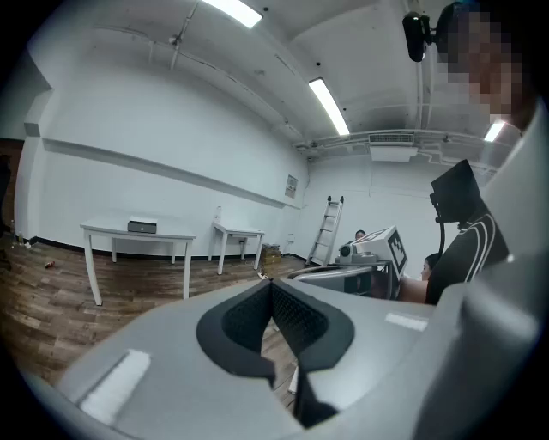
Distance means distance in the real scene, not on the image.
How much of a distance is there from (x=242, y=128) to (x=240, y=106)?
0.463m

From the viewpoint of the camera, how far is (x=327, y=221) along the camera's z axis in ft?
10.394

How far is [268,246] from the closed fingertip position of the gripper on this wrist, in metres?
2.858

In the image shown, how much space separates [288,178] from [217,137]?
1.861 metres

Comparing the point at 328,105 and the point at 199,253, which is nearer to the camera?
the point at 328,105

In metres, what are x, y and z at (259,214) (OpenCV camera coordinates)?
(-0.318, -0.105, 2.843)

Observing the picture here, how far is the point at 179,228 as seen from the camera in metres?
1.198

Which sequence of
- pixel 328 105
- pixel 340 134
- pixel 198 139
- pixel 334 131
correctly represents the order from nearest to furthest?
pixel 328 105, pixel 198 139, pixel 340 134, pixel 334 131

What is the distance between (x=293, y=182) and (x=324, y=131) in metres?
1.442

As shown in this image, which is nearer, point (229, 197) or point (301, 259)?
point (229, 197)

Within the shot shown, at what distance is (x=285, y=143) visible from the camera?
2855 millimetres

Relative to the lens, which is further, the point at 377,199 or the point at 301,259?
the point at 301,259

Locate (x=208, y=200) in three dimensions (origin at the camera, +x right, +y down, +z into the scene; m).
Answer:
(-1.099, -0.313, 2.046)

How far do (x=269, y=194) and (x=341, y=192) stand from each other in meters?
1.823

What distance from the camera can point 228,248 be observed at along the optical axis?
8.111 feet

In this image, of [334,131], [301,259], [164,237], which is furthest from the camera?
[301,259]

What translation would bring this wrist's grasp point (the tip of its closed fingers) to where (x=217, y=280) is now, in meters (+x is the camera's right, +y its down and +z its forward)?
(-0.825, 0.838, 1.580)

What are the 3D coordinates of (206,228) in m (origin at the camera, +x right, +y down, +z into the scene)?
(-1.169, 0.156, 2.091)

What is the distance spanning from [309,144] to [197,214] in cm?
279.7

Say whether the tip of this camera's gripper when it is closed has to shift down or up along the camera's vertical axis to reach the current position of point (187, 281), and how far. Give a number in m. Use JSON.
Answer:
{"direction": "down", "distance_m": 0.576}

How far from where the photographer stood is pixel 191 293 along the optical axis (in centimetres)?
126.5

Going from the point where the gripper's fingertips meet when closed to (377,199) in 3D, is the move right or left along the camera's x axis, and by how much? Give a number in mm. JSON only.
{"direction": "right", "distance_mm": 2301}

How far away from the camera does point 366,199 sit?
2593 mm

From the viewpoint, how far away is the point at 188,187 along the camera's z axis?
177.9 centimetres

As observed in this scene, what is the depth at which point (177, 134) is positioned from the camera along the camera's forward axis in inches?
54.88

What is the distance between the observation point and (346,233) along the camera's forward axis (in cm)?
280.1

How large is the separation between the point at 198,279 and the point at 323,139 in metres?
3.458
